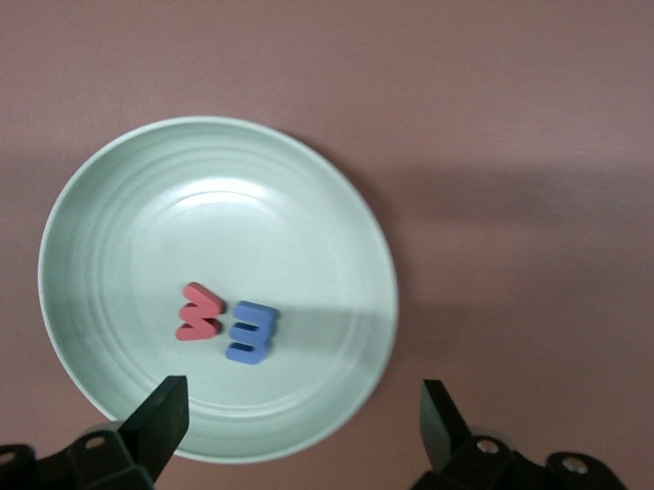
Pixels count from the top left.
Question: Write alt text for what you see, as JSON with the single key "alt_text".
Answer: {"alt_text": "Two letter-shaped pieces, one red and one blue, on a pale green plate on a brownish-pink surface, with black gripper jaws at the bottom edge."}

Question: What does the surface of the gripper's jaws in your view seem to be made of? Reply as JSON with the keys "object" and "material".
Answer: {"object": "gripper jaws", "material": "black plastic or coated metal"}

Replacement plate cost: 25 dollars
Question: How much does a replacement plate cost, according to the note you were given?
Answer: A replacement plate costs 25 dollars.

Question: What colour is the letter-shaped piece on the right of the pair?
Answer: The letter-shaped piece on the right is blue.

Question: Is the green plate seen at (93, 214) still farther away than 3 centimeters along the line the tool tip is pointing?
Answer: Yes

